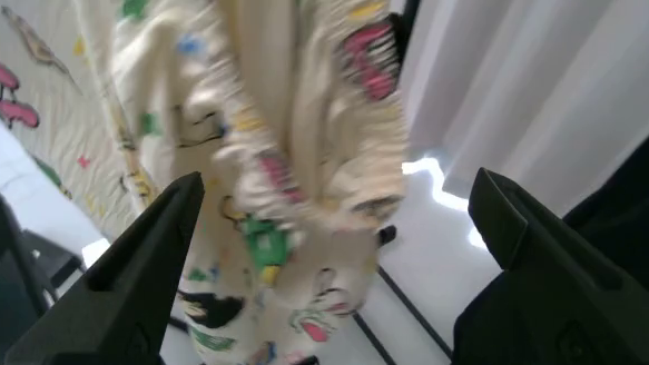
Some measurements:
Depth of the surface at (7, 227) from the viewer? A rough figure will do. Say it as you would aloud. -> three hundred thirty-two millimetres
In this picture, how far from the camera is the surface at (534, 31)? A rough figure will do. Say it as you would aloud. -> nine hundred forty-seven millimetres
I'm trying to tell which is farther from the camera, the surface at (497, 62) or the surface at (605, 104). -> the surface at (497, 62)
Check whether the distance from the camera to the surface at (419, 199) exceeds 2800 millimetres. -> no
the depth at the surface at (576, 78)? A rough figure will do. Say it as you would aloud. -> nine hundred twenty millimetres
